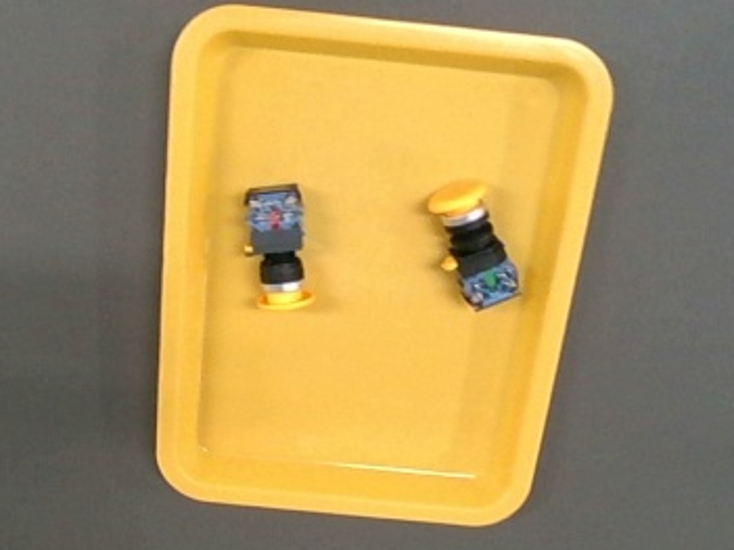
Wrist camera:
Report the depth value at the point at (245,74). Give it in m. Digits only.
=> 0.512
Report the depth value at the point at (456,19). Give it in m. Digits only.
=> 0.515
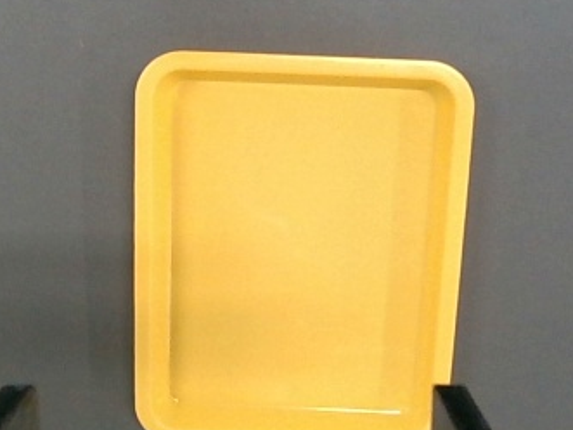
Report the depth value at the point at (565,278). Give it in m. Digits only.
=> 0.578
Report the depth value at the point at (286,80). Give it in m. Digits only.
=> 0.535
